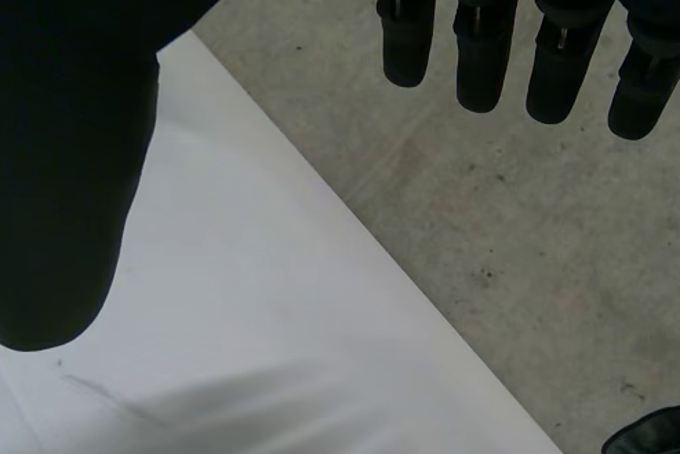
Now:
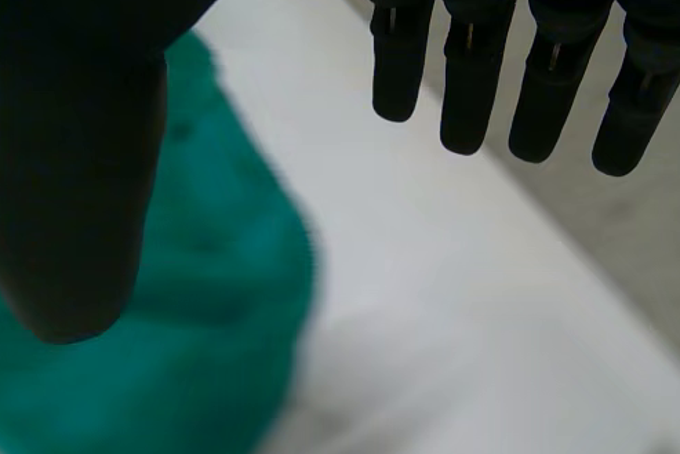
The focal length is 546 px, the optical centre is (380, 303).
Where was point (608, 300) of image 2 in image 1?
[478, 366]
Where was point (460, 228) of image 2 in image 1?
[327, 267]
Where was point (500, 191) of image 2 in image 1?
[370, 251]
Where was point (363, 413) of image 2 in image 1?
[192, 417]
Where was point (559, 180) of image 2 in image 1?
[428, 247]
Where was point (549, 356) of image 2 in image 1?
[422, 401]
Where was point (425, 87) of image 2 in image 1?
[298, 152]
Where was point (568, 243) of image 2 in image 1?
[437, 311]
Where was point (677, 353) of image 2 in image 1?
[545, 424]
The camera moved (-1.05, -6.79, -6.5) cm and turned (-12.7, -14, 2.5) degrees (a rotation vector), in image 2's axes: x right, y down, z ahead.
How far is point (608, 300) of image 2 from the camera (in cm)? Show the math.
Same point in image 1: (478, 366)
Lens distortion: small
Corrected for the turn = (478, 366) rotated by (12.7, 14, -2.5) degrees = (626, 236)
Disparity in y = 236 - 300 = -64 px
Pixels from centre = 236 - 303 = -67 px
Depth = (focal length * move down - pixels from centre * move ahead) / disparity = (546 * (-6.79) - (-67) * (-6.5)) / (-64) = (-3707.34 - 435.5) / (-64) = -4142.84 / (-64) = 64.7 cm
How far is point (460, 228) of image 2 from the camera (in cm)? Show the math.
Same point in image 1: (327, 267)
Lens distortion: small
Corrected for the turn = (327, 267) rotated by (12.7, 14, -2.5) degrees = (458, 140)
Disparity in y = 140 - 228 = -88 px
Pixels from centre = 140 - 303 = -163 px
Depth = (focal length * move down - pixels from centre * move ahead) / disparity = (546 * (-6.79) - (-163) * (-6.5)) / (-88) = (-3707.34 - 1059.5) / (-88) = -4766.84 / (-88) = 54.2 cm
